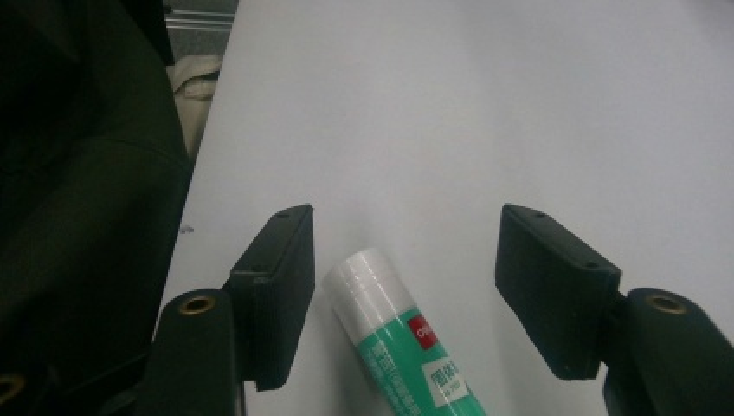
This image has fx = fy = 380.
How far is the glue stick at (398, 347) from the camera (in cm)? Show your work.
True size ≈ 2.5 cm
Edge pixels: (367, 368), (429, 328)
Size in the image = √((429 − 367)² + (368 − 328)²) = 74 px
Depth = focal length × true size ÷ size in the image = 380 × 2.5 ÷ 74 = 12.8 cm
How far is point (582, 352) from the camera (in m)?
0.07
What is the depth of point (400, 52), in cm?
21.9
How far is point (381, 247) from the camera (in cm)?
16.1
